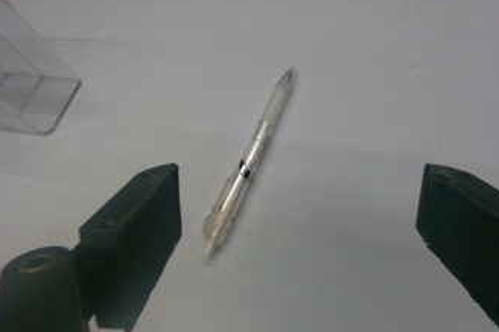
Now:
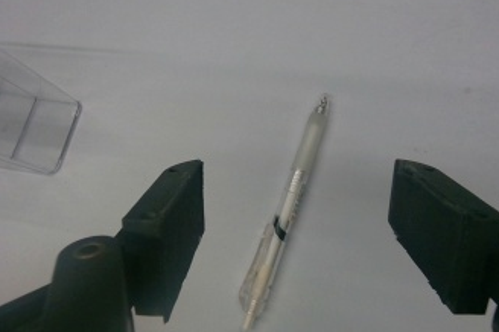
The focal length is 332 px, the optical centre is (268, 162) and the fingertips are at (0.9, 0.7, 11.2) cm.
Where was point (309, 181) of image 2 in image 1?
[274, 134]
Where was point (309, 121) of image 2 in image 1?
[277, 85]
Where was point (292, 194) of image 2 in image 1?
[258, 141]
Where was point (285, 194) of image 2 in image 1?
[252, 142]
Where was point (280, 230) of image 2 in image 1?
[245, 171]
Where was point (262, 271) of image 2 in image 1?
[225, 205]
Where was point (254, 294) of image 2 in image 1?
[217, 224]
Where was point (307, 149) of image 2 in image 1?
[274, 106]
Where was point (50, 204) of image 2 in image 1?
[41, 159]
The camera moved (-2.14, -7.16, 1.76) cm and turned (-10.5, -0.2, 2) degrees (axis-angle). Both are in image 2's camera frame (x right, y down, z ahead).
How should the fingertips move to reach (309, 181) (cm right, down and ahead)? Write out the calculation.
In image 1: (274, 134)
Lens distortion: small
Corrected for the turn = (274, 134) rotated by (10.5, 0.2, -2) degrees = (273, 71)
Shift in y = 71 − 181 = -110 px
Pixels from centre = 71 − 162 = -91 px
Depth = (focal length × move down − pixels from centre × move ahead) / shift = (332 × (-7.16) − (-91) × 1.76) / (-110) = (-2377.12 − (-160.16)) / (-110) = -2216.96 / (-110) = 20.2 cm
Right of the camera = (x − centre x) × depth / focal length = (309 − 268) × 20.2 / 332 = 2.5 cm
Down from the camera = (y − centre y) × depth / focal length = (181 − 162) × 20.2 / 332 = 1.2 cm
Offset = (right, down, depth) − fingertips = (2.5, 1.2, 20.2) − (0.9, 0.7, 11.2) = (1.6, 0.5, 9.0) cm
Between the fingers? no
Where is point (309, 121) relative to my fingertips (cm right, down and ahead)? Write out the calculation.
In image 1: (277, 85)
Lens distortion: small
Corrected for the turn = (277, 85) rotated by (10.5, 0.2, -2) degrees = (275, 17)
Shift in y = 17 − 121 = -104 px
Pixels from centre = 17 − 162 = -145 px
Depth = (focal length × move down − pixels from centre × move ahead) / shift = (332 × (-7.16) − (-145) × 1.76) / (-104) = (-2377.12 − (-255.2)) / (-104) = -2121.92 / (-104) = 20.4 cm
Right of the camera = (x − centre x) × depth / focal length = (309 − 268) × 20.4 / 332 = 2.5 cm
Down from the camera = (y − centre y) × depth / focal length = (121 − 162) × 20.4 / 332 = -2.5 cm
Offset = (right, down, depth) − fingertips = (2.5, -2.5, 20.4) − (0.9, 0.7, 11.2) = (1.6, -3.2, 9.2) cm
Between the fingers? no
